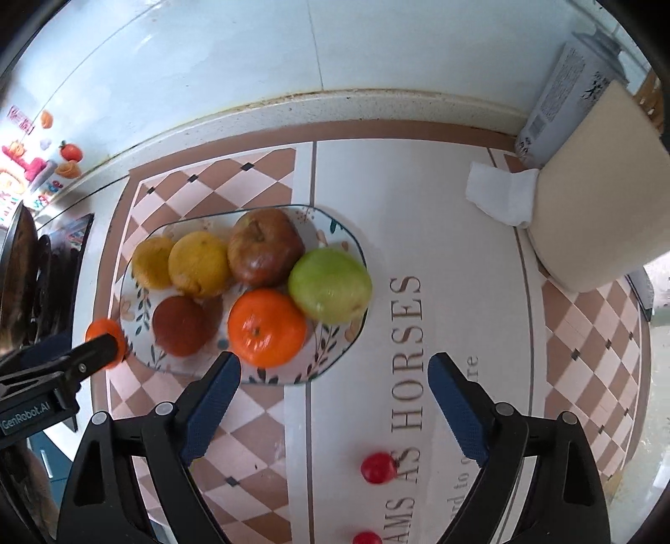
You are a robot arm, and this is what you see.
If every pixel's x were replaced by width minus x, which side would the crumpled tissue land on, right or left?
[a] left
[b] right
[a] left
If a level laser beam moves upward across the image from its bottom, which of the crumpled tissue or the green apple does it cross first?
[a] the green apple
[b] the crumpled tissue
[a] the green apple
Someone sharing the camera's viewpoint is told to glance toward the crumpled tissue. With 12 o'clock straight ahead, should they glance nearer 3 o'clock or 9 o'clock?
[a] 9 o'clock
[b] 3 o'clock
[b] 3 o'clock
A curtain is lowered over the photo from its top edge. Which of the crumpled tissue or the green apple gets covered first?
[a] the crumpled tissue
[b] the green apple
[a] the crumpled tissue
